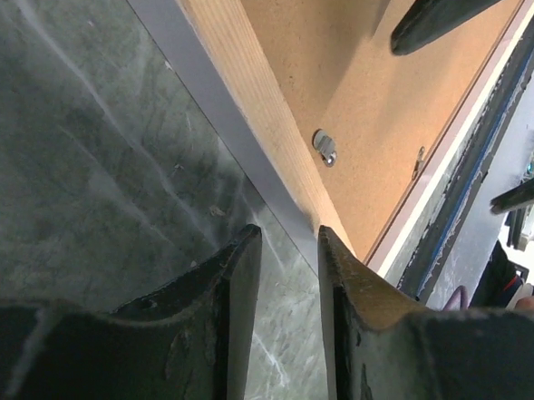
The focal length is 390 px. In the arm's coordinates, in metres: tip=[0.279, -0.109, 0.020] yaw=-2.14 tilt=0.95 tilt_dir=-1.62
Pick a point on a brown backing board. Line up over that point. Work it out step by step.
Brown backing board: pixel (325, 10)
Where the gripper would land: (259, 216)
Error right in the image: about 0.023 m
Error up in the image: about 0.076 m
Image right, in the arm's axes = (cos(yaw), sin(yaw)) = (cos(-2.14), sin(-2.14)) = (-0.539, -0.842)
Image up, in the arm's axes = (-sin(yaw), cos(yaw)) = (0.842, -0.539)
Move = error right * image right + error up * image up = 0.023 * (-0.539, -0.842) + 0.076 * (0.842, -0.539) = (0.052, -0.060) m
Goal = tip + move = (0.279, -0.109) + (0.052, -0.060) = (0.331, -0.169) m
Length of the move = sqrt(0.052^2 + (-0.060)^2) = 0.079 m
Lined up before the move (within 0.02 m)? 0.079 >= 0.02, so no
